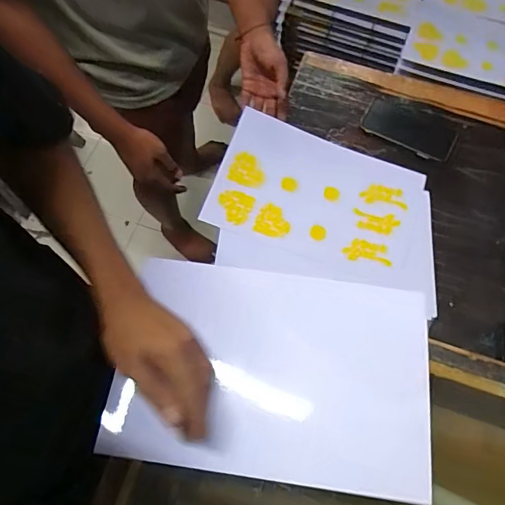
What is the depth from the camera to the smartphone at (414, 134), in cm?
76.8
